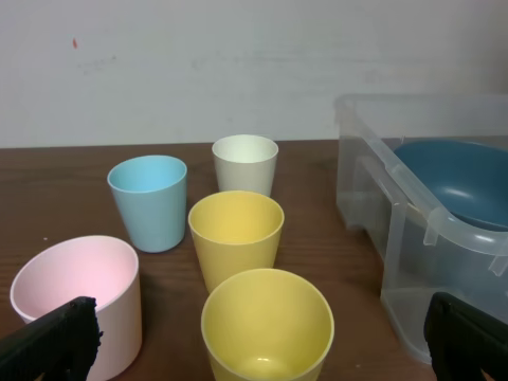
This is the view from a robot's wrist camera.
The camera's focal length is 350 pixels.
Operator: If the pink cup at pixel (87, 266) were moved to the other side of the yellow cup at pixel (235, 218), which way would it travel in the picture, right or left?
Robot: right
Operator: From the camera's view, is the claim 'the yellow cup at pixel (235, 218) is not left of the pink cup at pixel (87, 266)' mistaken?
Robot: no
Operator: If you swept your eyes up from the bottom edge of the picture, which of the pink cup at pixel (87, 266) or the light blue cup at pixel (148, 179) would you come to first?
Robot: the pink cup
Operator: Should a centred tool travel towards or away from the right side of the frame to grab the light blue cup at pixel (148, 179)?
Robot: away from
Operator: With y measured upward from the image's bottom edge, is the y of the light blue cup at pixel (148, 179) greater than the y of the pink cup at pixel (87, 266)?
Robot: yes
